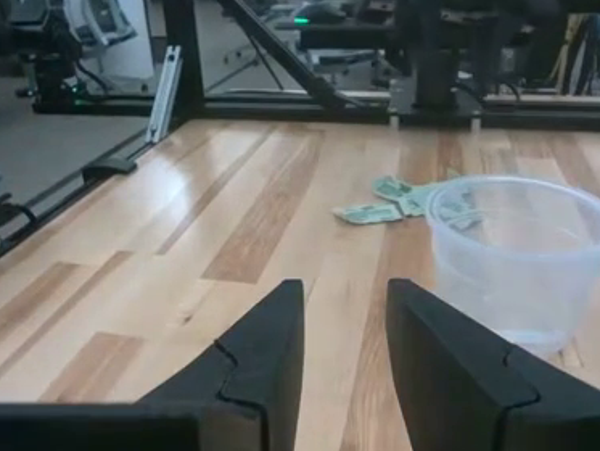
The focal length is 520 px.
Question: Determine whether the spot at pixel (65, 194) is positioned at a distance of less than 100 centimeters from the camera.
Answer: yes

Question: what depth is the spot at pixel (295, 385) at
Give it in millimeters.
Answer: Its depth is about 84 millimeters.

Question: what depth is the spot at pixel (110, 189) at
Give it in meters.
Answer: 0.572 meters, roughly.

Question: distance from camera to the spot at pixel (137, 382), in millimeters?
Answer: 315 millimeters from the camera.

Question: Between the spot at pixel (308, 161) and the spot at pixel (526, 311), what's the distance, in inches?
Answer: 14.6 inches

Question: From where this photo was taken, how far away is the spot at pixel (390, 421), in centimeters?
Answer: The spot at pixel (390, 421) sits about 28.4 centimeters away.

